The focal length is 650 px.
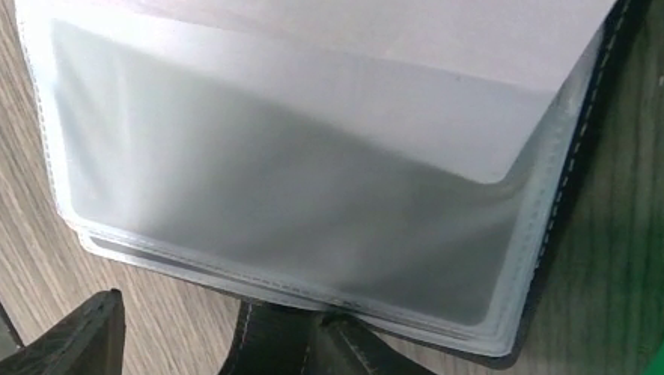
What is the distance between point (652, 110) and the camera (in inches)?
4.32

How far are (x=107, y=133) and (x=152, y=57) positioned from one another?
2.0 centimetres

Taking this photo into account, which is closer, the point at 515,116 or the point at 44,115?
the point at 515,116

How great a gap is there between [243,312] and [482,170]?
68 millimetres

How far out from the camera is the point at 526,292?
0.379 ft

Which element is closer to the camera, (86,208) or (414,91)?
(414,91)

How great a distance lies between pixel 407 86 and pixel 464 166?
0.050 ft

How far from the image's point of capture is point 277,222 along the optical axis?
0.118 m

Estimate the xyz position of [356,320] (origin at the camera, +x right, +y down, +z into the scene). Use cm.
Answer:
(0.4, 2.5, 12.6)

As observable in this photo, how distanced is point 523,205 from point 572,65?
0.023 meters

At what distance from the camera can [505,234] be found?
0.352ft

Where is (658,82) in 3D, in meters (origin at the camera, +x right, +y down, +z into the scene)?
(0.048, -0.015, 0.107)

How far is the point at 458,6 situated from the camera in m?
0.089

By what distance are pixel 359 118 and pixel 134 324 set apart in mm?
112

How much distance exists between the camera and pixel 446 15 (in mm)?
90

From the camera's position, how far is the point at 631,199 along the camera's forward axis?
0.118 metres

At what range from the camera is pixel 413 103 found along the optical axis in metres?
0.099

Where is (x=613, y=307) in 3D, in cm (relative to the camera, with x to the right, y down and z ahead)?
(5.2, 2.3, 13.1)

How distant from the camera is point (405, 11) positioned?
0.301 feet

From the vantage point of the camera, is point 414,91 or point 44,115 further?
point 44,115

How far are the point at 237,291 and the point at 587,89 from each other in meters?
0.075
